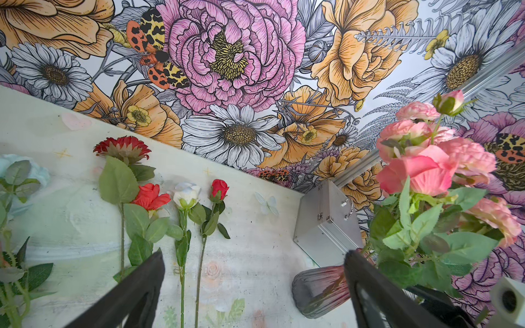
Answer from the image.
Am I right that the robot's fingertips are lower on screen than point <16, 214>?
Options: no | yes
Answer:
yes
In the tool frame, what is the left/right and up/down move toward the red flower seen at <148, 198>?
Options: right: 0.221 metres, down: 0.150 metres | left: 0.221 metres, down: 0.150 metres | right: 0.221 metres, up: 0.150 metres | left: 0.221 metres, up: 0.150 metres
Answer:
left: 0.221 metres, down: 0.150 metres
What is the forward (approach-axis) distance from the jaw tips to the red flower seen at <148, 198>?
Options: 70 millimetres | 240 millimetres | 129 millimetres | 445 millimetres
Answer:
240 millimetres
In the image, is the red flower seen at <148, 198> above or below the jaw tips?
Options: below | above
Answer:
above
